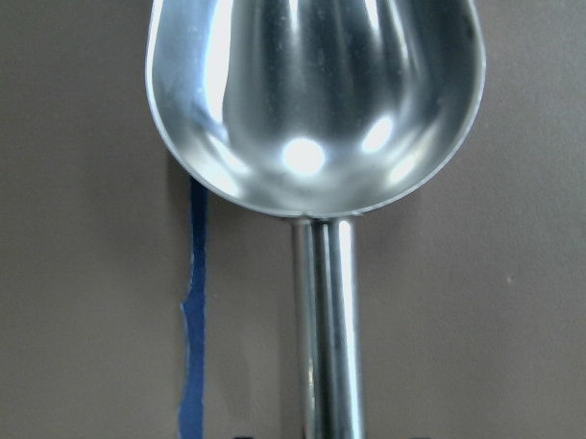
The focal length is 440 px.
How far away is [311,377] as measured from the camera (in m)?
0.15

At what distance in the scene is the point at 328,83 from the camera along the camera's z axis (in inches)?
5.99

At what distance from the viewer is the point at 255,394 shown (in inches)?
6.92

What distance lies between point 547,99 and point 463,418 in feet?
0.42

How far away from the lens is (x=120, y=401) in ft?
0.58

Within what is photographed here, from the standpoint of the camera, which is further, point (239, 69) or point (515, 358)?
point (515, 358)

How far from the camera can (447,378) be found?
0.570ft

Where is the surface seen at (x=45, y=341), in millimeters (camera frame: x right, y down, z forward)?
(-99, 49, 178)

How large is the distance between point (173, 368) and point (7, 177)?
10.0cm

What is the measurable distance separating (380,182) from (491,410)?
0.350 feet

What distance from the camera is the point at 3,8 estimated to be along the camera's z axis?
0.17 meters

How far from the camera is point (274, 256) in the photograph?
17.3 centimetres

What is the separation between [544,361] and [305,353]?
0.10 meters

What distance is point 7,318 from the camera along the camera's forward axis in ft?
0.58

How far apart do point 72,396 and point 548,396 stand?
188 mm

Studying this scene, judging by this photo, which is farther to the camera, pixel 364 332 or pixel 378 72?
pixel 364 332

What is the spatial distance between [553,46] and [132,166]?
0.17 meters

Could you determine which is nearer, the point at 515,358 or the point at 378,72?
the point at 378,72

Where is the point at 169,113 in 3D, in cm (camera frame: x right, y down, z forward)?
(-3.5, -3.0, 12.5)

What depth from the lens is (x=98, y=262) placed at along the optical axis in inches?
6.93

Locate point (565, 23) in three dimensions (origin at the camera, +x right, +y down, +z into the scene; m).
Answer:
(0.103, -0.074, 0.167)
